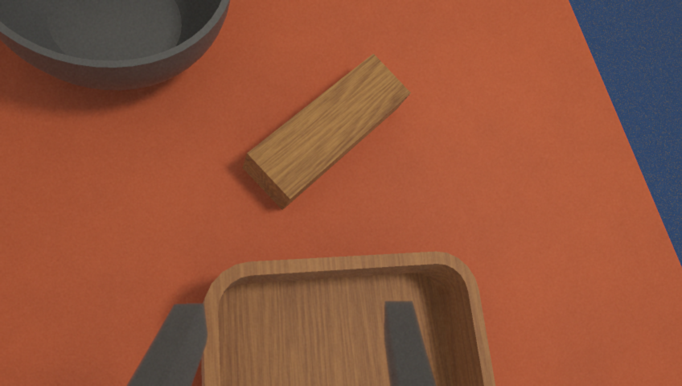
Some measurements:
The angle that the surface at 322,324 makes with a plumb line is 90°.
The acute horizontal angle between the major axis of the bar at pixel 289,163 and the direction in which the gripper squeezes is 45°.
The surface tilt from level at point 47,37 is 41°.
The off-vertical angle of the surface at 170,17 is 90°.
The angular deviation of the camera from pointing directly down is 24°.
